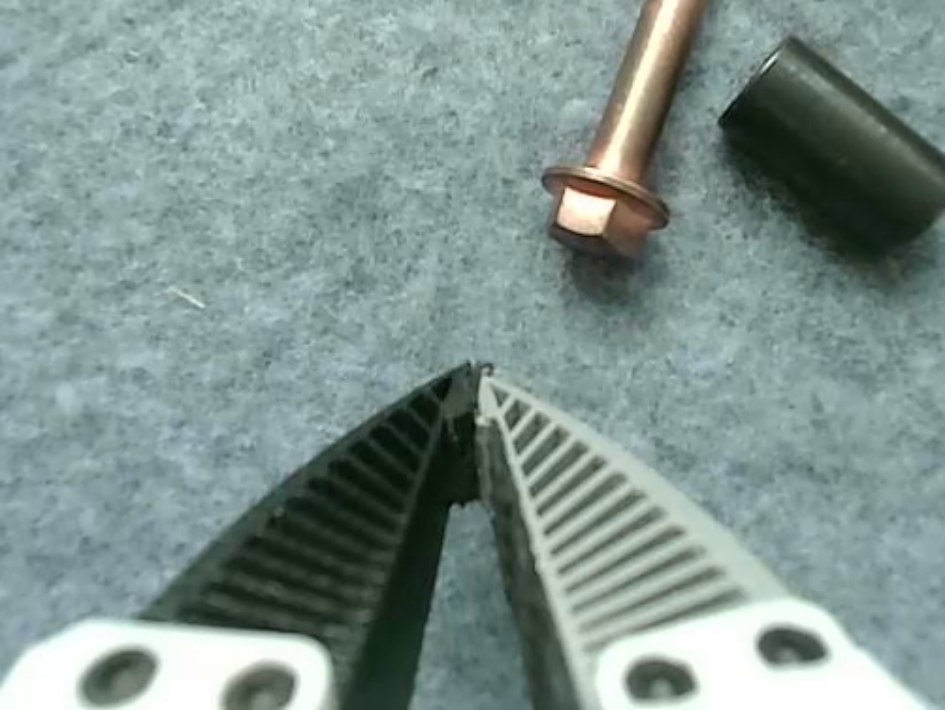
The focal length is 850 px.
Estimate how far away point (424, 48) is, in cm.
14.4
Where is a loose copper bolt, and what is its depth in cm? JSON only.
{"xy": [652, 72], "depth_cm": 13.4}
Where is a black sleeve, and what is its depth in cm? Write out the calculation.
Pixel: (844, 145)
Opposite edges: (750, 80), (933, 225)
Apparent size = sqrt((933 - 750)^2 + (225 - 80)^2) = 233 px
Real size: about 3.4 cm
Depth = focal length * real size / apparent size = 850 * 3.4 / 233 = 12.4 cm
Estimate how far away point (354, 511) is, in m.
0.095
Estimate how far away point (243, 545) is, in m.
0.089
